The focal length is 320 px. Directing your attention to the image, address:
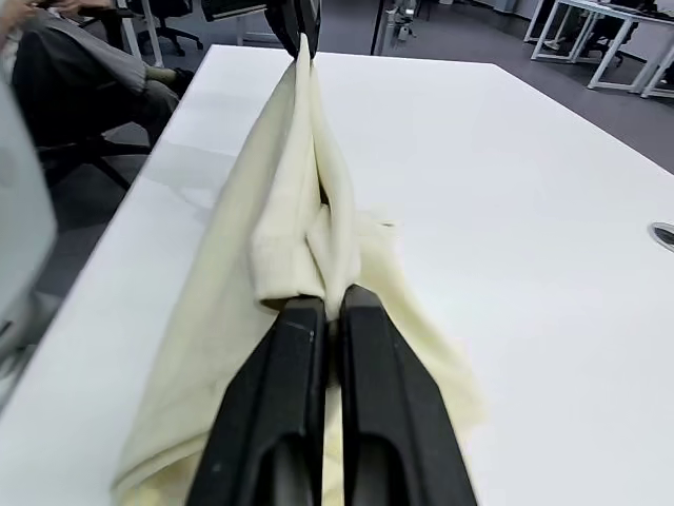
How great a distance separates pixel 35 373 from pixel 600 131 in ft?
2.528

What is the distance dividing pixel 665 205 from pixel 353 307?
19.81 inches

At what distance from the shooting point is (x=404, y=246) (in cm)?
29.2

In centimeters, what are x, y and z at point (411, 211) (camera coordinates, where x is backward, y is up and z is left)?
(-33.4, 6.3, -7.9)

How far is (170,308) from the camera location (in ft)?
0.714

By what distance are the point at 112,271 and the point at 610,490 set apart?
33.9cm

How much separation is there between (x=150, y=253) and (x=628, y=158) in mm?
632

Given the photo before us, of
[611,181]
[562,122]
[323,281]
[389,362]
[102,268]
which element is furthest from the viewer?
[562,122]

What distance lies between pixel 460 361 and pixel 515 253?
0.477ft

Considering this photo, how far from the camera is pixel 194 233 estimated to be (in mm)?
277

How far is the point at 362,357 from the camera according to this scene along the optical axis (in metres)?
0.065

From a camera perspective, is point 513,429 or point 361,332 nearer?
point 361,332

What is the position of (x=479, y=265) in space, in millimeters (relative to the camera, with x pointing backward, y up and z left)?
(-284, 6, -128)

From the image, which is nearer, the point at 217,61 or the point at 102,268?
the point at 102,268

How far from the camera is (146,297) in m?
0.222

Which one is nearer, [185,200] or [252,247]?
[252,247]

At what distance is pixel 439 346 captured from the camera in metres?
0.210

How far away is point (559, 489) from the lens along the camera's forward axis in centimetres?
16.4

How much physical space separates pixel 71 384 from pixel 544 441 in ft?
0.881

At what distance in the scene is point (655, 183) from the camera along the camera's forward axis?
1.360ft

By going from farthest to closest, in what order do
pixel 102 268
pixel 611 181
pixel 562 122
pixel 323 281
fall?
pixel 562 122
pixel 611 181
pixel 102 268
pixel 323 281

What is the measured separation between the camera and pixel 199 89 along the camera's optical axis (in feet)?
1.703

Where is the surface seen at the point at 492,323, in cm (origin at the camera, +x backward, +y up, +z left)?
(-23.8, -3.8, -11.7)
